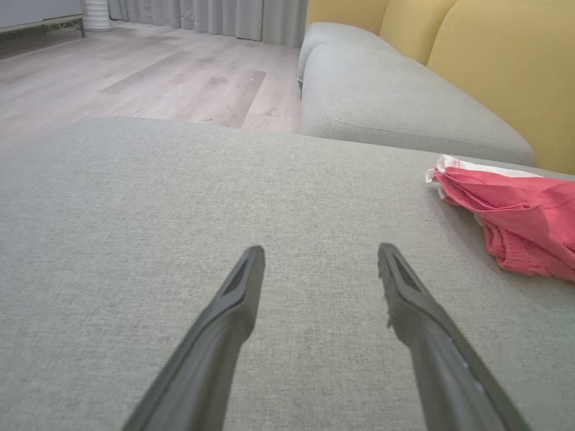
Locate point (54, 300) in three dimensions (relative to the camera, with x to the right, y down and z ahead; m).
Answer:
(-0.145, 0.053, 0.191)

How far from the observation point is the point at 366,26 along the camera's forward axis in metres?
2.462

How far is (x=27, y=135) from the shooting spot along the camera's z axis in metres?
1.153

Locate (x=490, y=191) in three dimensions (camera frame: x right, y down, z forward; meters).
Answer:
(0.183, -0.022, 0.245)

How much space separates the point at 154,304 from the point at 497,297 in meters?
0.247

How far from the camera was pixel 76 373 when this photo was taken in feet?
0.524

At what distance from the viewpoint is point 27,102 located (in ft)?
4.537

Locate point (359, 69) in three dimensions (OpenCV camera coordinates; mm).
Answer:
(230, -468, 931)

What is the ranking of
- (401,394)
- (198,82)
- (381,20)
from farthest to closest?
(381,20) > (198,82) > (401,394)

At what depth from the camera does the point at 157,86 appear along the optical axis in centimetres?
173.7

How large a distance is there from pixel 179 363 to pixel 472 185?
27.8 cm

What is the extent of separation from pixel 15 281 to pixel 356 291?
0.227 metres

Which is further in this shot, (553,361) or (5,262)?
(5,262)

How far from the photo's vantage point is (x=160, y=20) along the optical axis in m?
3.365

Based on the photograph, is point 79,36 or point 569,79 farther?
point 79,36

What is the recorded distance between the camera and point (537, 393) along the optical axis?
0.157m

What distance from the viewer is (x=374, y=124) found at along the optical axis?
629mm

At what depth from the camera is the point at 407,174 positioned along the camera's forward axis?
0.350 m

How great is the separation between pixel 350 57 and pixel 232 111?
0.685 m

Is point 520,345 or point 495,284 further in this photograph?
point 495,284

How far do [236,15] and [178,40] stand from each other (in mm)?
822

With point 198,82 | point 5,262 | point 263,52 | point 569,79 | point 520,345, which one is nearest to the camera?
point 520,345

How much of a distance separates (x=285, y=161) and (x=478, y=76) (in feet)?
3.437
